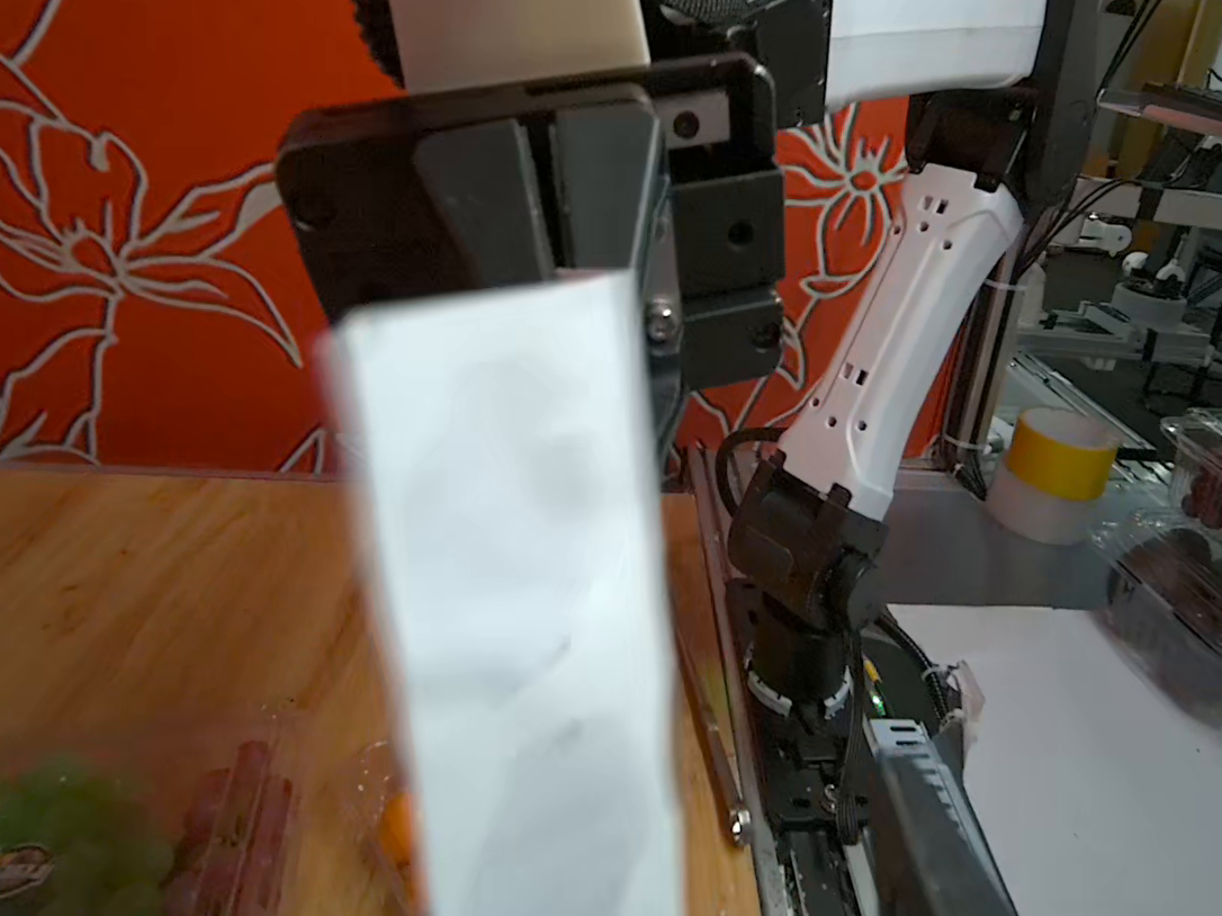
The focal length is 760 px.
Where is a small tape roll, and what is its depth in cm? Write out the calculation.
Location: (1060, 456)
Edges: (1047, 493), (1075, 413)
Apparent size = √((1075 - 1047)² + (493 - 413)²) = 85 px
Physical size ≈ 7.7 cm
Distance = focal length × physical size / apparent size = 760 × 7.7 / 85 = 68.8 cm
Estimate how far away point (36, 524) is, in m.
0.510
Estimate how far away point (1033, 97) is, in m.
0.374
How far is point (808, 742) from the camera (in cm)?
43.5
